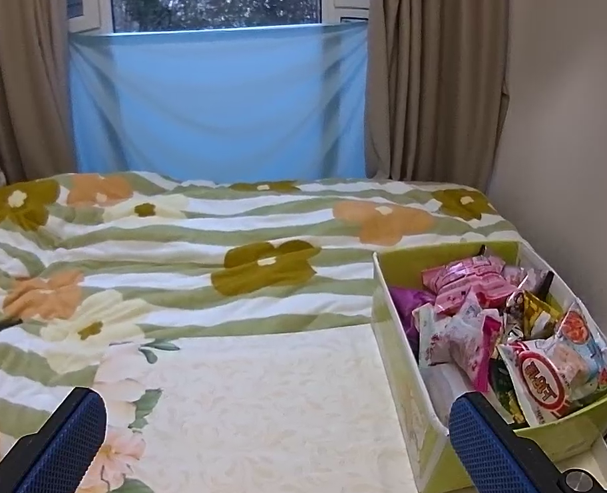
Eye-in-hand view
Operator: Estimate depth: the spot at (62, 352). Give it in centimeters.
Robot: 77.9 centimeters
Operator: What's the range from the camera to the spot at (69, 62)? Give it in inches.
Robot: 53.6 inches
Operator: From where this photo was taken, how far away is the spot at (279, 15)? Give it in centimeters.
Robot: 143.8 centimeters
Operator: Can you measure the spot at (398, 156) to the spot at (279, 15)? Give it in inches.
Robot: 29.0 inches
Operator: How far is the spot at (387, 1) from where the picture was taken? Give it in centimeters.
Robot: 123.6 centimeters
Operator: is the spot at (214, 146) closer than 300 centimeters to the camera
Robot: yes
